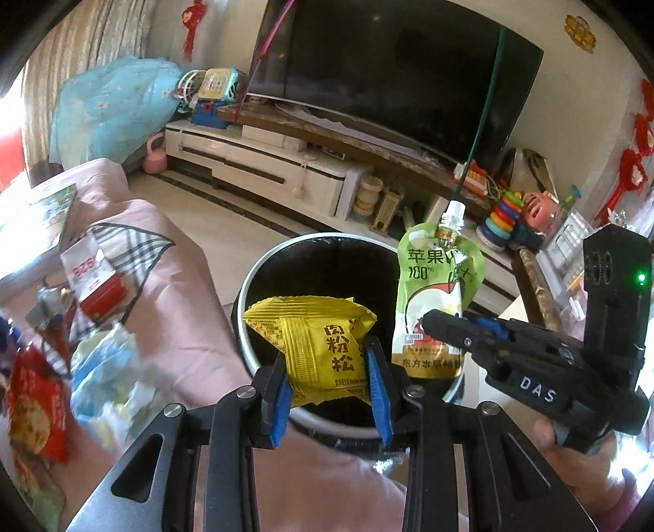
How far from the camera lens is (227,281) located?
80.7cm

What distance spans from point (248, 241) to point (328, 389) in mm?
940

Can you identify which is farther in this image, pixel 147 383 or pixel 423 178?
pixel 423 178

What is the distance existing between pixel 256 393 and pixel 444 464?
60mm

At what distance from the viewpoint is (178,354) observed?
151 mm

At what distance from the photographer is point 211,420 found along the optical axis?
0.211ft

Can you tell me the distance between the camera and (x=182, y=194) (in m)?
1.075

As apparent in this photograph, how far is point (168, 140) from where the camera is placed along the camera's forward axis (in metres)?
1.045

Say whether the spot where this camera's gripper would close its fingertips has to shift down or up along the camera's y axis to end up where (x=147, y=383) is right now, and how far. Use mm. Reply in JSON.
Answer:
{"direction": "down", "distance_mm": 34}

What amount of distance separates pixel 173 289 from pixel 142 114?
4.676ft

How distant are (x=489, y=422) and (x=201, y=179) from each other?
143.2cm

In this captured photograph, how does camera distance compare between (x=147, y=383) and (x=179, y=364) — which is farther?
(x=179, y=364)

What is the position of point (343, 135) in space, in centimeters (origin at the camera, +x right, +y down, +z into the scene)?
(4.8, -52.4, 81.4)

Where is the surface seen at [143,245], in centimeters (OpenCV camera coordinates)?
(-19.4, -3.5, 20.9)

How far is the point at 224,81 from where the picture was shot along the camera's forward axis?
0.876m

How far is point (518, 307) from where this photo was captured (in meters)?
0.733

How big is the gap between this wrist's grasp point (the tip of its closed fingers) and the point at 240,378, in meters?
0.073

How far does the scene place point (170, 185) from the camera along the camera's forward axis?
43.66 inches

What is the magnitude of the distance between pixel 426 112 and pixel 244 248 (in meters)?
0.875

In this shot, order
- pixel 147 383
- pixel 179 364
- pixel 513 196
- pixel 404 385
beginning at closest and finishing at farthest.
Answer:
pixel 404 385 < pixel 147 383 < pixel 179 364 < pixel 513 196

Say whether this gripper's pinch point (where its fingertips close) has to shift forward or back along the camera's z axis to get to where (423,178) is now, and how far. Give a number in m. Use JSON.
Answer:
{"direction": "forward", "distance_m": 0.607}

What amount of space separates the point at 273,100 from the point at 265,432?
1.304 m

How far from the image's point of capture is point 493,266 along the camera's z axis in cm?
79.3

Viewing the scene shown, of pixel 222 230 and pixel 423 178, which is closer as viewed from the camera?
pixel 423 178

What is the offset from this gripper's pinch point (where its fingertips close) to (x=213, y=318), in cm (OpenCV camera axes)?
(-9.3, -0.3, 5.6)

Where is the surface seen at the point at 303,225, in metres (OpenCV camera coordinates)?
(-0.114, -0.233, 1.073)

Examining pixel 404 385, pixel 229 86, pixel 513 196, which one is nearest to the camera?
pixel 404 385
